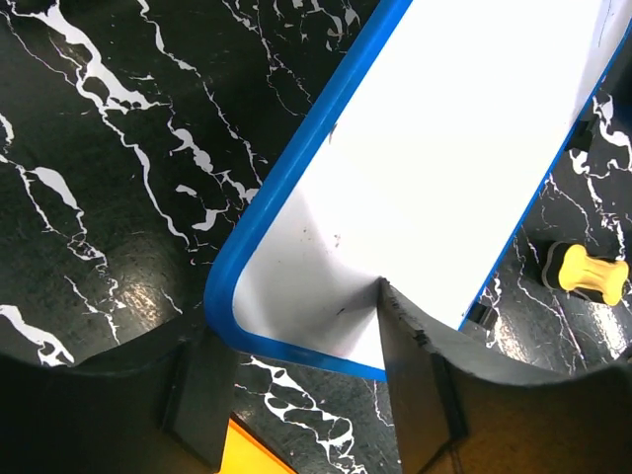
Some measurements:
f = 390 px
### Is it point [318, 204] or point [357, 356] that's farther from the camera?
point [357, 356]

### I need to know: is point [240, 453] over 10 centimetres from the camera? Answer yes or no.
yes

### As seen in the photo, which lies farther from the camera: point [358, 252] or point [18, 328]?
point [18, 328]

### For the log: distance between point [388, 163] and point [18, 328]? [centimetres] Number only.
20.5

### Point [287, 385] is less than 60 centimetres from camera, true? Answer yes or no.
yes

### From this vantage point, how far off is point [388, 163]? [centimetres] Number only.
12.6

### Roughly how far is point [287, 385] from point [357, 356] in the actual scene? [centimetres] Number only.
11.7

